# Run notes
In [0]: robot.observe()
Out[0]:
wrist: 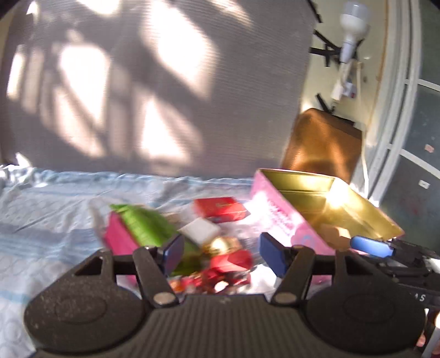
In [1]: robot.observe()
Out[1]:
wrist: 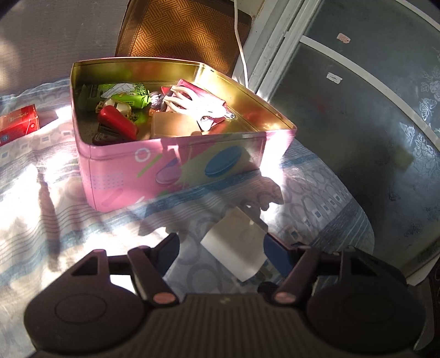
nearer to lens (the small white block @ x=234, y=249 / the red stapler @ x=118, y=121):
the small white block
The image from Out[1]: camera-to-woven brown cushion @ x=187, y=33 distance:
36.4 centimetres
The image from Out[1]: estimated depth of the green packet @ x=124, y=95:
27.9 centimetres
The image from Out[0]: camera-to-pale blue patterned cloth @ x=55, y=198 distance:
31.1 centimetres
